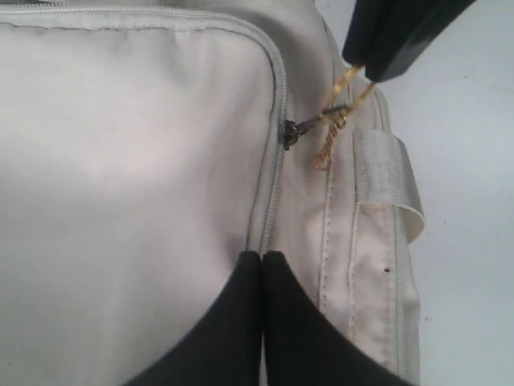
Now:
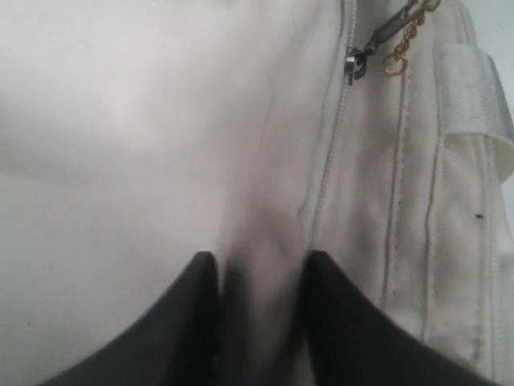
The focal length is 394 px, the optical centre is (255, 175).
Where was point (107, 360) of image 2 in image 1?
on the gripper
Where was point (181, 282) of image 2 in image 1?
on the gripper
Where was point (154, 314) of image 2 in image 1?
on the gripper
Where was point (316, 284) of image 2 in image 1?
on the gripper
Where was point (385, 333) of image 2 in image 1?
on the gripper
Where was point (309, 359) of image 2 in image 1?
on the gripper
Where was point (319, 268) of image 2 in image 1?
on the gripper
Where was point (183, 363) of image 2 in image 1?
on the gripper
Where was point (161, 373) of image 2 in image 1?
on the gripper
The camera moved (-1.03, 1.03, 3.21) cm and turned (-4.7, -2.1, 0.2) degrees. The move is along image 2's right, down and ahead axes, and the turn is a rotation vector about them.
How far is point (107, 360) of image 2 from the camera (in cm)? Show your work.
Same point in image 1: it moves with the camera, so can't triangulate
Estimated depth ≈ 6.5 cm
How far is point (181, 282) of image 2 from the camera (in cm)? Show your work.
Same point in image 1: it moves with the camera, so can't triangulate
Estimated depth ≈ 9.5 cm
